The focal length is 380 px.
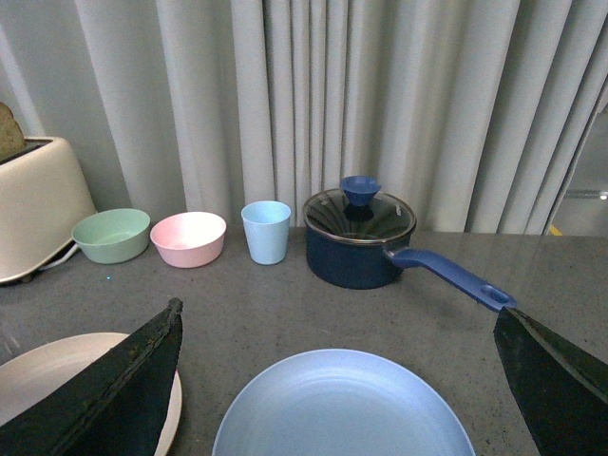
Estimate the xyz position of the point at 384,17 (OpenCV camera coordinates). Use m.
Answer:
(0.118, -0.317, 0.553)

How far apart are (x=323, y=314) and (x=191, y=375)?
182mm

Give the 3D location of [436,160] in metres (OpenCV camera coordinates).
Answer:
(0.236, -0.130, 0.675)

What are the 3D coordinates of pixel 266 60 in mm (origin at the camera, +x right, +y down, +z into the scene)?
(-58, -261, 571)

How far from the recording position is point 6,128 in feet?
1.83

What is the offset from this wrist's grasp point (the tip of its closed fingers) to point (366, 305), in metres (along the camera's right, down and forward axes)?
(0.078, 0.079, 0.427)

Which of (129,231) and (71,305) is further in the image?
(129,231)

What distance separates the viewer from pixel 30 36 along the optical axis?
56.8 cm

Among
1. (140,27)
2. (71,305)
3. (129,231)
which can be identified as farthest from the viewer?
(129,231)

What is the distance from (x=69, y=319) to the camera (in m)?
0.49

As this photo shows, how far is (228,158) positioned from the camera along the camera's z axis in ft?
2.23

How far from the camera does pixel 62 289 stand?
0.55 metres

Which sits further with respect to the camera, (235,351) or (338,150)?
(338,150)

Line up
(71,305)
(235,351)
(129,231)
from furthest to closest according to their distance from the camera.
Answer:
(129,231), (71,305), (235,351)

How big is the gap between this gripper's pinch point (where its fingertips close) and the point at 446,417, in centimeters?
31.6

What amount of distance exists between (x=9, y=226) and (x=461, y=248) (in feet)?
2.32

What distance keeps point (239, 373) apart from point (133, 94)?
470 mm

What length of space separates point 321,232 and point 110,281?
0.33 m

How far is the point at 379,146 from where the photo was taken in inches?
26.15

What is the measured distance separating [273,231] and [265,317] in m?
0.14

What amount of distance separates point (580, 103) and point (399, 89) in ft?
0.88

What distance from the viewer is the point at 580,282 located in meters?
0.58

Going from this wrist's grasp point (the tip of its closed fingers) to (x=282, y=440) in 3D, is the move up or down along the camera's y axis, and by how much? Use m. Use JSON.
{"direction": "down", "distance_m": 0.169}

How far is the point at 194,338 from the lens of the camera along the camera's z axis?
1.533 ft

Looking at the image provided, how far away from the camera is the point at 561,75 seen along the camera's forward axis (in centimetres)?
54.5

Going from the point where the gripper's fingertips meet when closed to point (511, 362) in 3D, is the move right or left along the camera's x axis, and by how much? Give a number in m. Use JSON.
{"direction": "right", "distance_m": 0.043}
